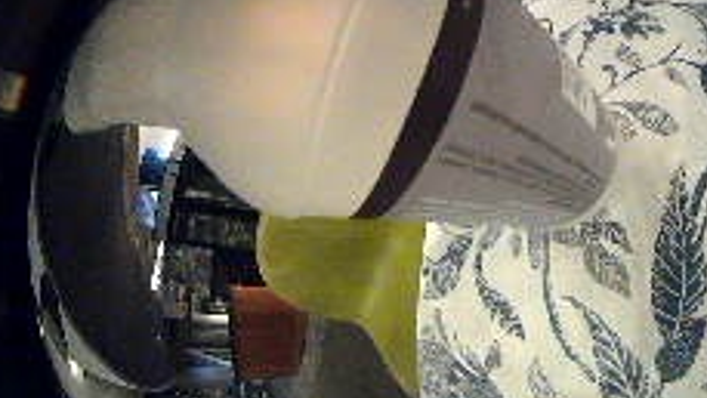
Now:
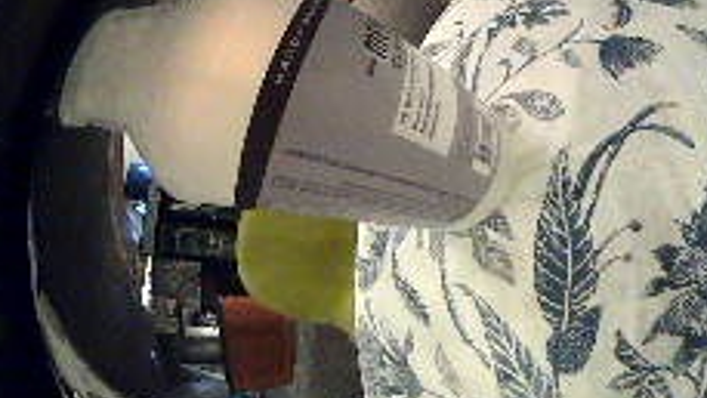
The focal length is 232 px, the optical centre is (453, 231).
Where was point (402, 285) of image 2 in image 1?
[490, 294]
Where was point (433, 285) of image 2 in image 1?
[533, 296]
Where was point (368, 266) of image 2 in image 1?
[441, 272]
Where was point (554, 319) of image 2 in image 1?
[666, 330]
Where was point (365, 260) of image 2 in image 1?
[437, 265]
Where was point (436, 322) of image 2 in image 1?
[533, 335]
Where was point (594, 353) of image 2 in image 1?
[696, 359]
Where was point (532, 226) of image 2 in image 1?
[652, 239]
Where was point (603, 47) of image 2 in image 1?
[702, 72]
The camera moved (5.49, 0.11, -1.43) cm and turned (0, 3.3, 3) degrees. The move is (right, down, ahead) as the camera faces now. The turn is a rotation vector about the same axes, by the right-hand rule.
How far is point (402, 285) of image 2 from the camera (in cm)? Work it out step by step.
Match in image 1: (490, 294)
Lens distortion: small
Without the rotation = (490, 294) rotated by (0, -3.3, -3) degrees = (480, 292)
Disparity in x = 480 - 402 = 78 px
Pixels from centre = 480 - 453 = 27 px
Depth = (focal length * move right - pixels from centre * move ahead) / disparity = (232 * 5.49 - 27 * (-1.43)) / 78 = (1273.68 - (-38.61)) / 78 = 1312.29 / 78 = 16.8 cm
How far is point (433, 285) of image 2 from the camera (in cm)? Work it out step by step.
Match in image 1: (533, 296)
Lens distortion: small
Without the rotation = (533, 296) rotated by (0, -3.3, -3) degrees = (522, 291)
Disparity in x = 522 - 433 = 89 px
Pixels from centre = 522 - 453 = 69 px
Depth = (focal length * move right - pixels from centre * move ahead) / disparity = (232 * 5.49 - 69 * (-1.43)) / 89 = (1273.68 - (-98.67)) / 89 = 1372.35 / 89 = 15.4 cm
